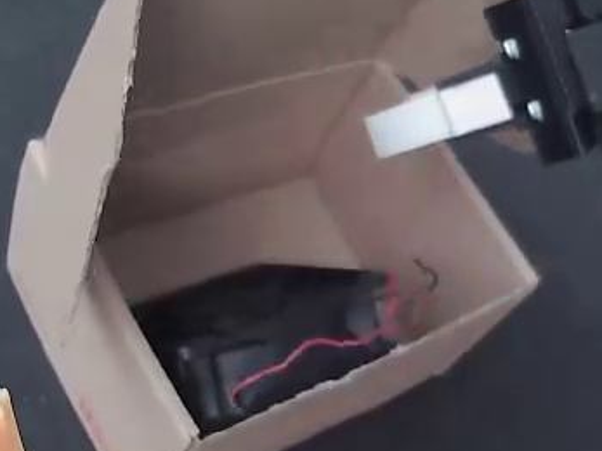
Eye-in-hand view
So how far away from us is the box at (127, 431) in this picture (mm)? 334 mm
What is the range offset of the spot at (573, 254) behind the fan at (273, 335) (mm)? 220 mm
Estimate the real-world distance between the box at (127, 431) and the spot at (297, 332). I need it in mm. 72 mm
